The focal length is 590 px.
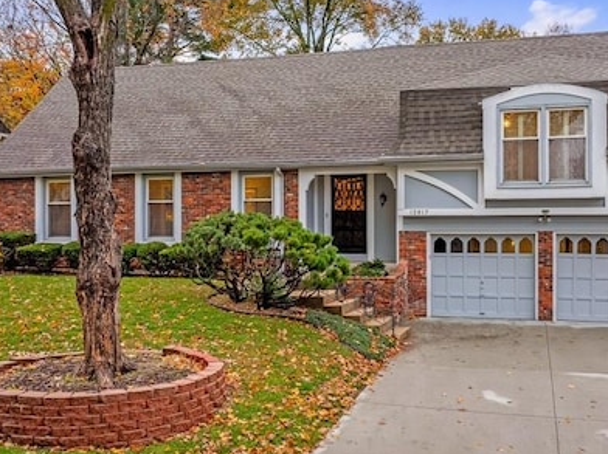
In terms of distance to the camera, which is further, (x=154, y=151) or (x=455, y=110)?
(x=154, y=151)

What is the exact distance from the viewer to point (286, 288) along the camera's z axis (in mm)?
9939

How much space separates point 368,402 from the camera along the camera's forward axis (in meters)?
6.67

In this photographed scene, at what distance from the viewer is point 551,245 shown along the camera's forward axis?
11.7 m

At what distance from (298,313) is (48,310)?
13.0ft

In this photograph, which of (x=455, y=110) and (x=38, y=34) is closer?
(x=455, y=110)

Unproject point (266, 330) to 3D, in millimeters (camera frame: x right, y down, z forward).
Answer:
(-555, 1544, 8777)

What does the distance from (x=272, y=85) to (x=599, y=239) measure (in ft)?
31.0

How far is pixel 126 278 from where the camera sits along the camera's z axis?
13.4 m

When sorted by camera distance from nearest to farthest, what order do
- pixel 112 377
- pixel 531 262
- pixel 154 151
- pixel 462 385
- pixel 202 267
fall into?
pixel 112 377, pixel 462 385, pixel 202 267, pixel 531 262, pixel 154 151

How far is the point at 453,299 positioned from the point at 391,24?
1755 cm

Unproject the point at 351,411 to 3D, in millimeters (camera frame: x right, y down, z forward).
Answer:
(517, 2000, 6343)

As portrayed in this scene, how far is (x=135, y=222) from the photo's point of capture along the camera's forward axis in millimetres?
15159

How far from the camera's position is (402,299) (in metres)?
11.6

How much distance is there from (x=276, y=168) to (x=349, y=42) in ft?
48.7

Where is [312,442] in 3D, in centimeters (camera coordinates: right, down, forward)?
(8, 199, 542)

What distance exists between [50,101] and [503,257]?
13842 mm

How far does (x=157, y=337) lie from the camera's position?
8221 mm

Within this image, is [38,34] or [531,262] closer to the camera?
[531,262]

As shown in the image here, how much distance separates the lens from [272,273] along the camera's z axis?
968 cm

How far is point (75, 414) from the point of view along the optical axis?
4962 millimetres

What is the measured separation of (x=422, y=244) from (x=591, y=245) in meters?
3.37

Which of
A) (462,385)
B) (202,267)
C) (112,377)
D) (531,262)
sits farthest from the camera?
(531,262)
